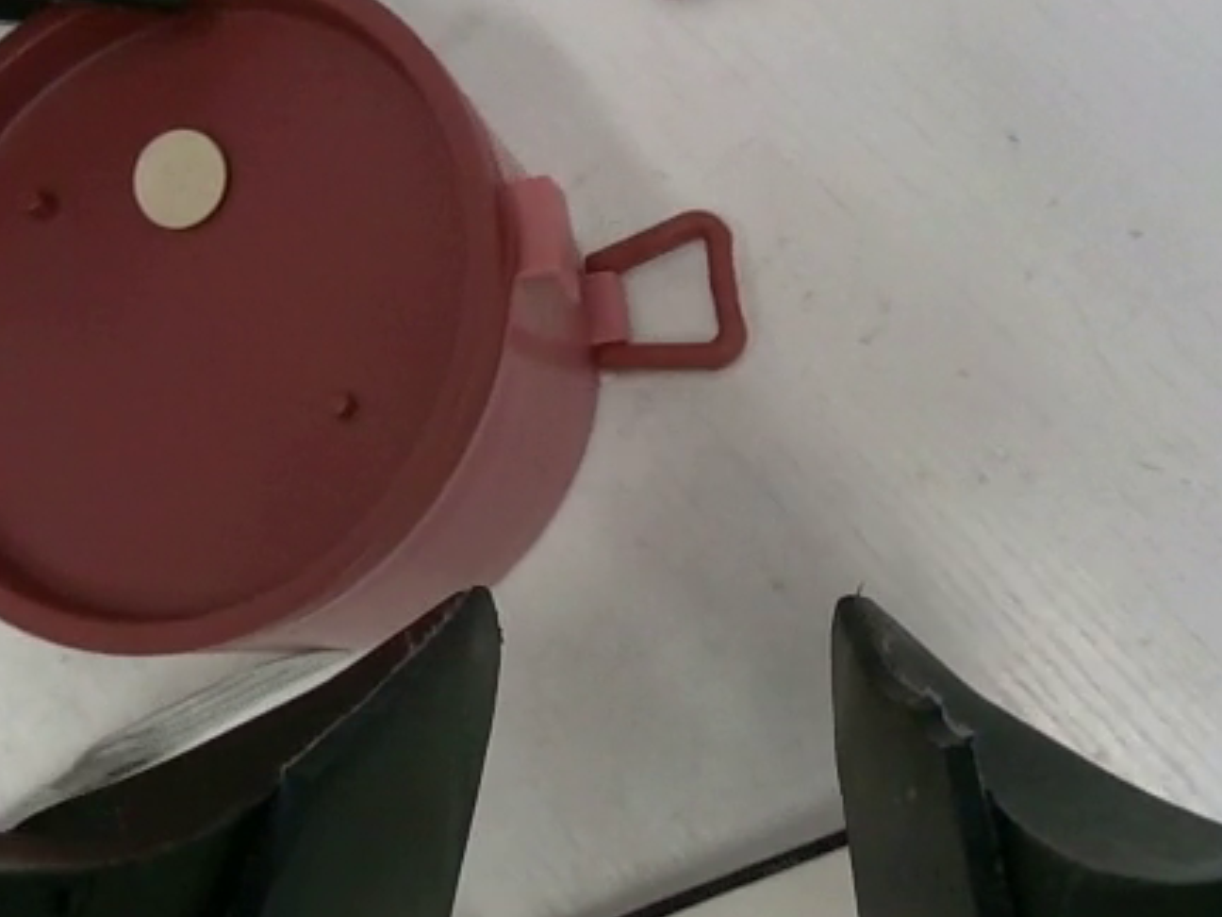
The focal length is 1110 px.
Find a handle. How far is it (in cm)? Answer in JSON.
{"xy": [615, 352], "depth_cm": 27.1}
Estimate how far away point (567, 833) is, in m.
0.263
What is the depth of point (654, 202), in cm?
28.1
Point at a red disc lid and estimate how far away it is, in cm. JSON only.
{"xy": [151, 434], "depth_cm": 22.0}
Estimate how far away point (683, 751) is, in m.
0.261
